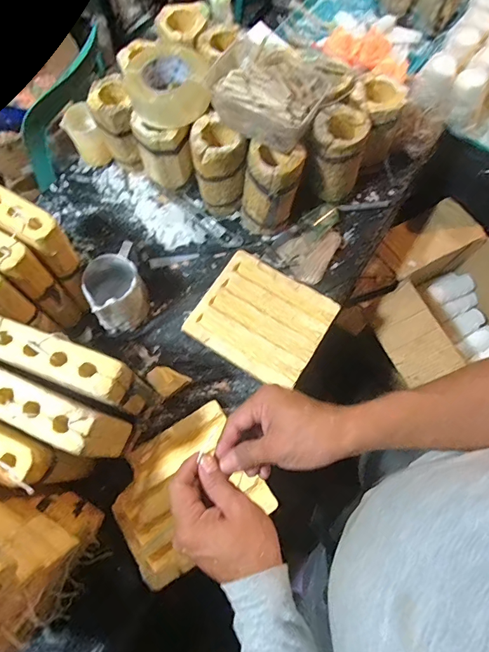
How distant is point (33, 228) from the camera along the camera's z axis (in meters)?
0.54

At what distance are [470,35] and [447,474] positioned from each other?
36.86 inches

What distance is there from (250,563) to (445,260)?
79.3 cm

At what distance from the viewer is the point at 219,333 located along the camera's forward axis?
66.6cm

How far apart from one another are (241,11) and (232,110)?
5.244 feet

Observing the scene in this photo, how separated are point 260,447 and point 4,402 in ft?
0.99

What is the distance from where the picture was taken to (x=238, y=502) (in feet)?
1.15

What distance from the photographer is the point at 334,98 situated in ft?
2.13

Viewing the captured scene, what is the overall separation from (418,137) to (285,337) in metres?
0.45

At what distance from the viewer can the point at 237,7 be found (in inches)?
69.62

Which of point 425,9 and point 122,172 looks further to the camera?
point 425,9

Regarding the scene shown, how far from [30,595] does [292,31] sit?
1172 millimetres

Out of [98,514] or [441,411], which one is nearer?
[441,411]

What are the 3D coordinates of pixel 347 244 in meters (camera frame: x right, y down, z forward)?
(0.190, -0.151, 0.737)

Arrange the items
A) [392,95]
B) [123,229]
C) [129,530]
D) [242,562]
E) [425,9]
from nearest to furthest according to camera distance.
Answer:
[242,562] → [129,530] → [392,95] → [123,229] → [425,9]

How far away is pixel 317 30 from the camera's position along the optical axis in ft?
3.23

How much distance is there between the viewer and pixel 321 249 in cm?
71.4

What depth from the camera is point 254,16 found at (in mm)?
1931

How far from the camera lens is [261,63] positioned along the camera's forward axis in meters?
0.58

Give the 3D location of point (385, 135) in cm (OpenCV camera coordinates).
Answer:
(24.7, -33.4, 70.0)

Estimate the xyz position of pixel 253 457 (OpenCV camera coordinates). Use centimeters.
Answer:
(0.8, 12.6, 38.0)

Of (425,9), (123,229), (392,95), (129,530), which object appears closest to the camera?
(129,530)

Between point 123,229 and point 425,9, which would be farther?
point 425,9
